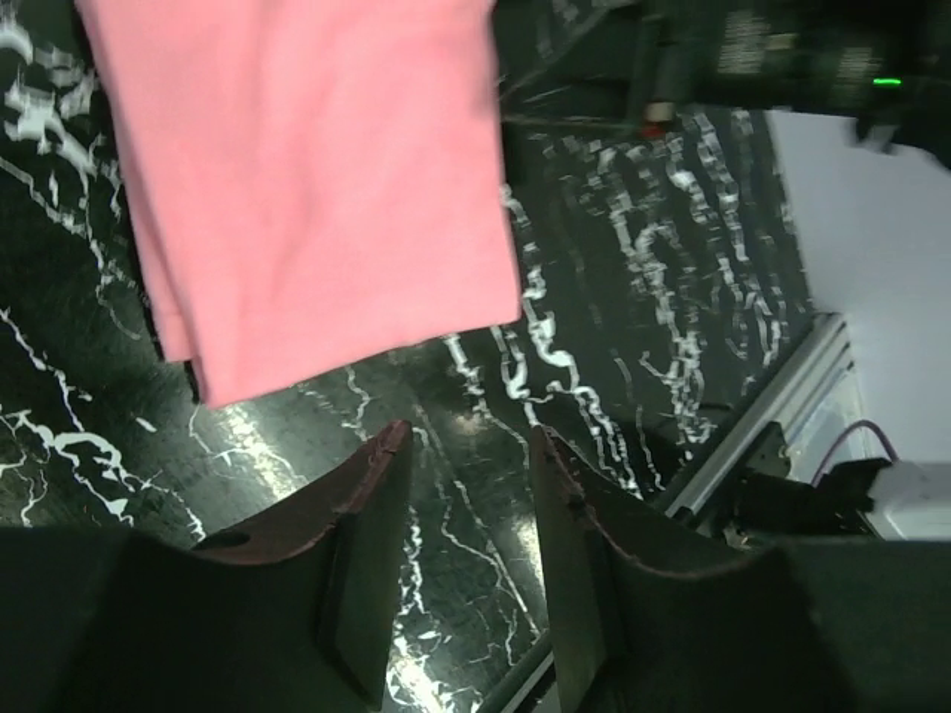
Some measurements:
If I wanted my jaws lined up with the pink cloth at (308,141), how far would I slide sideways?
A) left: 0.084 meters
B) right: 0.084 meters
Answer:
A
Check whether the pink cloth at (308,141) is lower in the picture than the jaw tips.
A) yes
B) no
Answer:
B
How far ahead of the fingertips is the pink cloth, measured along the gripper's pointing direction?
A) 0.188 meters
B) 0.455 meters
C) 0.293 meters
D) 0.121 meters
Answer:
A
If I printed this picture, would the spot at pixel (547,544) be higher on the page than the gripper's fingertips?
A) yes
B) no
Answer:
B
